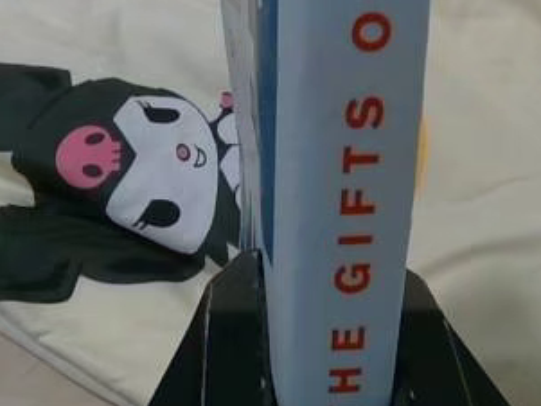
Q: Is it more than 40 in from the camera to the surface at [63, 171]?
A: No
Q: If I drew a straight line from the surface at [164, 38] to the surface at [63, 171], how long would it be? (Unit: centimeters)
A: 10.4 cm
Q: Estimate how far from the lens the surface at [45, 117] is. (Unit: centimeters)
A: 42.6 cm
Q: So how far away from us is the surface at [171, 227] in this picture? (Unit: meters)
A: 0.396 m
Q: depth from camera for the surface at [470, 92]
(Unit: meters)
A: 0.423 m
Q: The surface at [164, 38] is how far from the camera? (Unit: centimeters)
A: 44.8 cm
